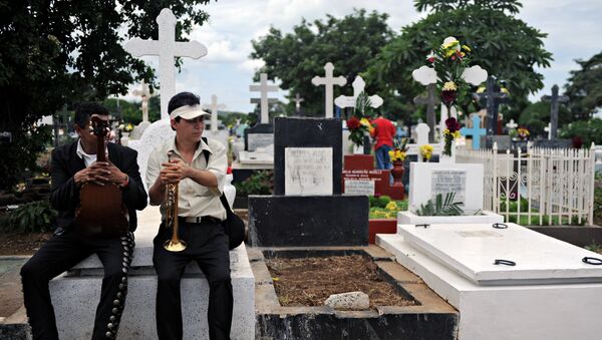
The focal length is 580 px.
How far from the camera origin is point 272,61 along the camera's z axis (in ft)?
124

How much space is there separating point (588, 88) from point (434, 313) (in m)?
45.7

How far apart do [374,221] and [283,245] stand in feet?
4.01

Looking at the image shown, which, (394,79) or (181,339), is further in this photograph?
(394,79)

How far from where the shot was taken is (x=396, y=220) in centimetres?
709

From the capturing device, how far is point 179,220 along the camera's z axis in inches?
147

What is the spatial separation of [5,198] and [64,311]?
23.1ft

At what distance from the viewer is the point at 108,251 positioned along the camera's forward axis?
353 centimetres

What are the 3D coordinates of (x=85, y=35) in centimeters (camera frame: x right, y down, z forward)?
(-358, -224, 957)

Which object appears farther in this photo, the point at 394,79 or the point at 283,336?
the point at 394,79

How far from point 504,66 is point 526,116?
85.0 feet

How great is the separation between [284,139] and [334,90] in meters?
27.1

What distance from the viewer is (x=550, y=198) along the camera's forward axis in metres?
7.79

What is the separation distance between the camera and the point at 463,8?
62.5 ft

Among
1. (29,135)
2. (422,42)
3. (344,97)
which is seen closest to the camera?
(29,135)

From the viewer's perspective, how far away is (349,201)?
6.61 metres

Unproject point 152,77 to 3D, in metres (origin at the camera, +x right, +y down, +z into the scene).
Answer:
(-2.80, -1.74, 10.82)

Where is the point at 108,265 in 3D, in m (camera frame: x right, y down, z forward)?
(-1.14, 0.57, 3.42)

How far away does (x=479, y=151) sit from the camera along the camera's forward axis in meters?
9.41

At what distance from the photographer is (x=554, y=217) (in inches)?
314

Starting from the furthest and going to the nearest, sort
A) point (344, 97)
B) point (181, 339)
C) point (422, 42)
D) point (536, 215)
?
point (422, 42) → point (344, 97) → point (536, 215) → point (181, 339)

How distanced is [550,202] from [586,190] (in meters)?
0.52
